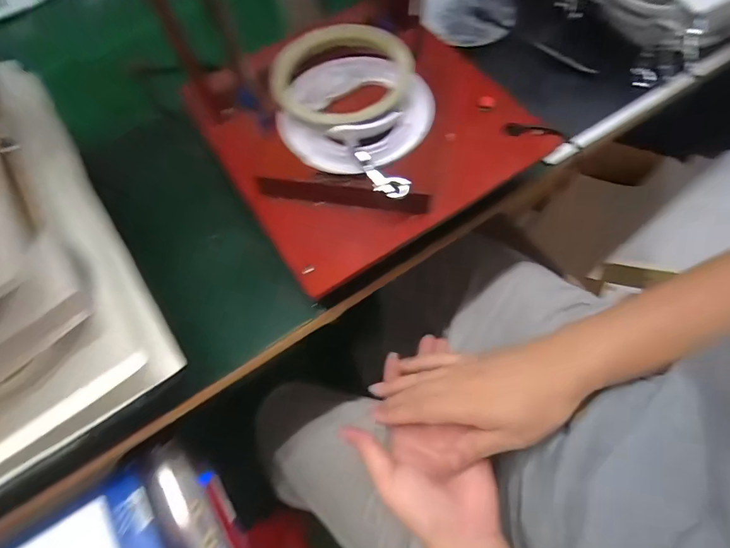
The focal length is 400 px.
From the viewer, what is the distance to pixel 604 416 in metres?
0.332

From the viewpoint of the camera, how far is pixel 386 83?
380 millimetres

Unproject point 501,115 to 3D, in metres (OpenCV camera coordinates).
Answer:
(0.137, -0.160, 0.405)

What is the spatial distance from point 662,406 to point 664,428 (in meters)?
0.017

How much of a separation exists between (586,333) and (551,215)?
2.562 feet

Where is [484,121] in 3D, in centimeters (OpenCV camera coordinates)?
(12.0, -15.3, 40.3)

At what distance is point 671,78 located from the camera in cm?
45.7

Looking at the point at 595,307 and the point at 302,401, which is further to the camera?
the point at 302,401

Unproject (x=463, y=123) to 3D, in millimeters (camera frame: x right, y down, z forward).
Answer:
(98, -150, 399)

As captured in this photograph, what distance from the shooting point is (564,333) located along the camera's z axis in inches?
13.79

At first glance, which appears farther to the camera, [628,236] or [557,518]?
[628,236]

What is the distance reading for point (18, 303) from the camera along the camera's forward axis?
239mm

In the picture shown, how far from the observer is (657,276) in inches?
34.75

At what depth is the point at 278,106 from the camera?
13.98 inches

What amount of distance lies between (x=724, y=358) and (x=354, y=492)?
1.345 ft

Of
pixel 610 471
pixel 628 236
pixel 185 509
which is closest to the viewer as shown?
pixel 610 471

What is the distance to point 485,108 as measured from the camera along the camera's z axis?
1.323 ft

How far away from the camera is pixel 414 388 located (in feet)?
1.246

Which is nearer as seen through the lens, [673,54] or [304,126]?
[304,126]

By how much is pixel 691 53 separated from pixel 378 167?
0.382 metres

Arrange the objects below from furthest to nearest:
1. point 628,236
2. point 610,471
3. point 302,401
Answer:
1. point 628,236
2. point 302,401
3. point 610,471

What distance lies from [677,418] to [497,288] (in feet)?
0.908

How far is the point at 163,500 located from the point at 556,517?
1.090 feet
